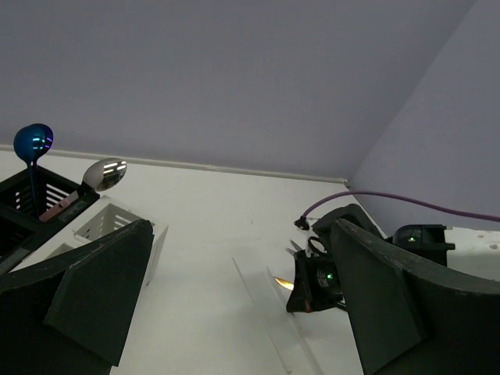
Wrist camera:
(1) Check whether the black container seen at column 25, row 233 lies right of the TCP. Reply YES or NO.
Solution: NO.
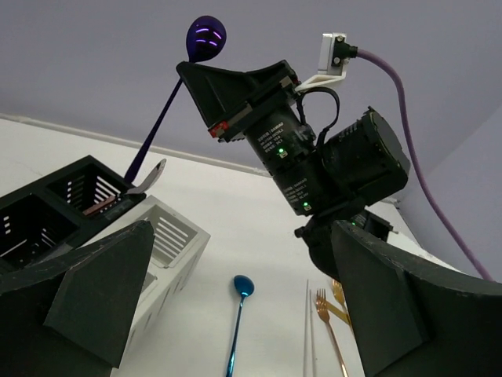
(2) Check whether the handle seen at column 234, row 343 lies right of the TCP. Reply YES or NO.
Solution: NO.
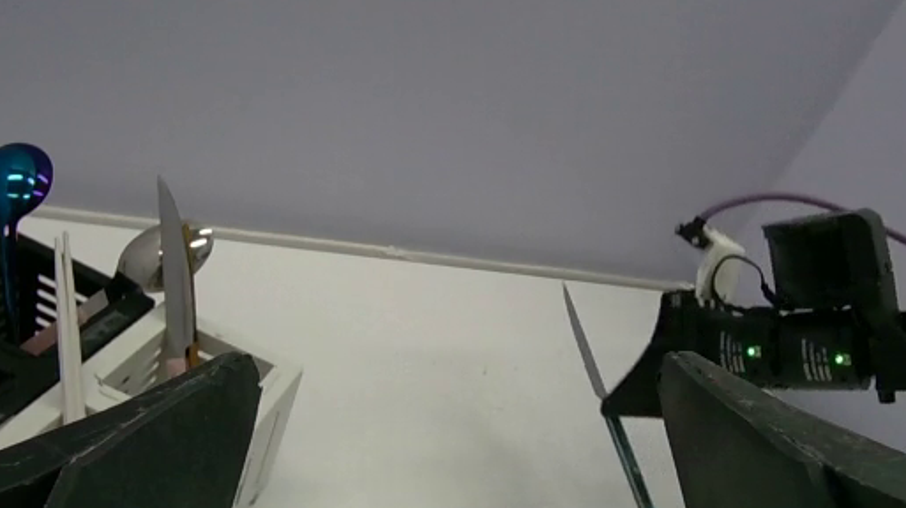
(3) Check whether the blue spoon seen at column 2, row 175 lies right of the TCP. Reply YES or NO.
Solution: NO.
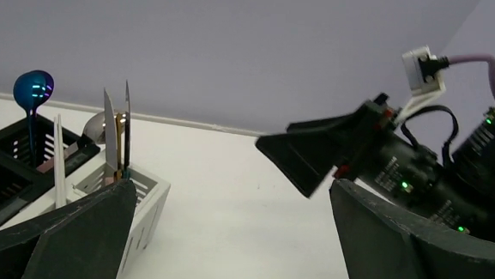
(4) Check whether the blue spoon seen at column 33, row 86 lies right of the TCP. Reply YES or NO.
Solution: NO.
